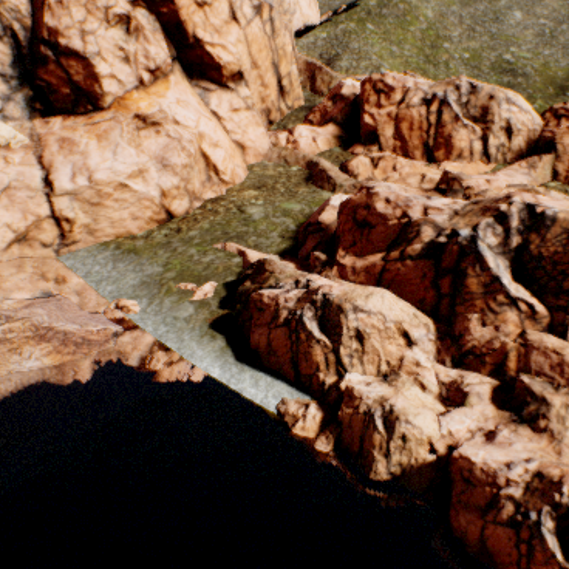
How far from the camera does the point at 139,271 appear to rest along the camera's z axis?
3093cm

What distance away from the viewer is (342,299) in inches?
846

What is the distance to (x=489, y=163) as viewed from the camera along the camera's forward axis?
4271 centimetres

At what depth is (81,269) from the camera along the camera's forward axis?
3199 centimetres

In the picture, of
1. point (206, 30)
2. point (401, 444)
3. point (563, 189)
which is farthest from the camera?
point (206, 30)

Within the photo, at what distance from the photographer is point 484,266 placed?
20.6 meters

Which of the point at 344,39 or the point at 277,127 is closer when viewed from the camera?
the point at 277,127

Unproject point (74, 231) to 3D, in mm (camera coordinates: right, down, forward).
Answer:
(-13316, -3462, 34142)

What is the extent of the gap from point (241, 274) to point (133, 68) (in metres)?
21.9

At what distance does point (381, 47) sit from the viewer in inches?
2627

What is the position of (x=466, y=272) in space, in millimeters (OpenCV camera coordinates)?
(8084, -516, 20992)

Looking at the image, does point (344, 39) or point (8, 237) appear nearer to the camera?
point (8, 237)

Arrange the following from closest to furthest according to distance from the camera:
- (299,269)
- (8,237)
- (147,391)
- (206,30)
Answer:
(147,391) → (299,269) → (8,237) → (206,30)

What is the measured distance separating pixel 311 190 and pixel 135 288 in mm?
16533

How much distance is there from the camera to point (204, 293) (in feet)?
92.1

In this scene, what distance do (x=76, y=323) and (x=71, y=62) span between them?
24811mm

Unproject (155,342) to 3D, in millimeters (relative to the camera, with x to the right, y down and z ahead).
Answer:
(-6140, 2846, 25230)

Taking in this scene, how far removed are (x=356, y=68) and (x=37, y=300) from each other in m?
49.8

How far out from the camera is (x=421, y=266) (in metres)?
22.7

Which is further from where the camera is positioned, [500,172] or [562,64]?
[562,64]

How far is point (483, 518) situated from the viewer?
584 inches

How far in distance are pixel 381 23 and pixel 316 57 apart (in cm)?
1533

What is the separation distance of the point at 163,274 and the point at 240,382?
10.6m
